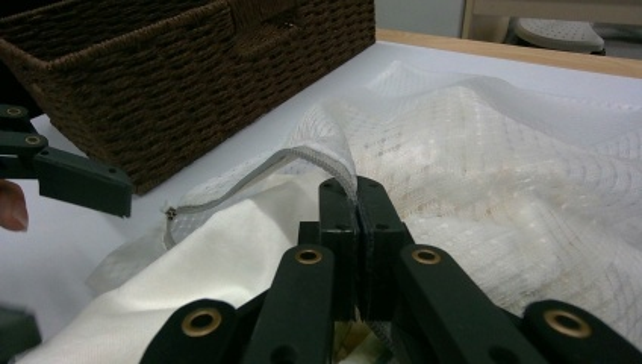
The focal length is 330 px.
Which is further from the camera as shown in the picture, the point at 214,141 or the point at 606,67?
the point at 606,67

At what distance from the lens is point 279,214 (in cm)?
13.5

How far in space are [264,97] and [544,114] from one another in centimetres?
26.6

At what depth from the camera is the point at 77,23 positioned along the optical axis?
400 mm

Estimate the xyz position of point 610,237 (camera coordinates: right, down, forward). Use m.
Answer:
(0.161, 0.031, 0.181)

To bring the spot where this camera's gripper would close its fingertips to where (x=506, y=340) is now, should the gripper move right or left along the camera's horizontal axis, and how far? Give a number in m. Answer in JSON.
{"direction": "right", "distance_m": 0.019}

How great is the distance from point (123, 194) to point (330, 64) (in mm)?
310

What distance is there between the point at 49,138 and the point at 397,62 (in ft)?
1.41

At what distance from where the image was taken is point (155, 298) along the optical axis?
111 mm

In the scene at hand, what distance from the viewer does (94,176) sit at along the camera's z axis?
154mm

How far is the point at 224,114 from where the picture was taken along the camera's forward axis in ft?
1.05

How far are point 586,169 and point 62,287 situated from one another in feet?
1.20

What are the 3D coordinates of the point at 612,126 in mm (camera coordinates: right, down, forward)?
(236, -44, 264)

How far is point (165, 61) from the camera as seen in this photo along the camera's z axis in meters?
0.26

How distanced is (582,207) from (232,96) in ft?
0.95

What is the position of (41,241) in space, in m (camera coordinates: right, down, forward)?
(-0.223, 0.048, 0.261)

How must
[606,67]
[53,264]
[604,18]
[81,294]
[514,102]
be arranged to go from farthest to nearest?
[604,18] → [606,67] → [514,102] → [53,264] → [81,294]

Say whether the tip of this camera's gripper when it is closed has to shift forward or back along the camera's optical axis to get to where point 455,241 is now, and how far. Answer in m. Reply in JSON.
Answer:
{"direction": "forward", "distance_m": 0.050}

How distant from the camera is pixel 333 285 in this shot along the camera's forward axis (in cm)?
6.2

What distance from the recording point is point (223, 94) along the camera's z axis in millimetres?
310

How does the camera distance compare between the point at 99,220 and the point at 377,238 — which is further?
the point at 99,220

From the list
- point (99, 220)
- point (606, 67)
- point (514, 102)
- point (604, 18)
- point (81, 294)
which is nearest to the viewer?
point (81, 294)

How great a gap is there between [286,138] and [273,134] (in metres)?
0.02

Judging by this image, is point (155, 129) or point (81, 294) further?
point (155, 129)

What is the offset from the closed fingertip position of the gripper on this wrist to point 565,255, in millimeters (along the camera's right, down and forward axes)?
(118, 32, 57)

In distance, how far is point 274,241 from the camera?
12.5 centimetres

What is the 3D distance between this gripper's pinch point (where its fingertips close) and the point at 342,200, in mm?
19
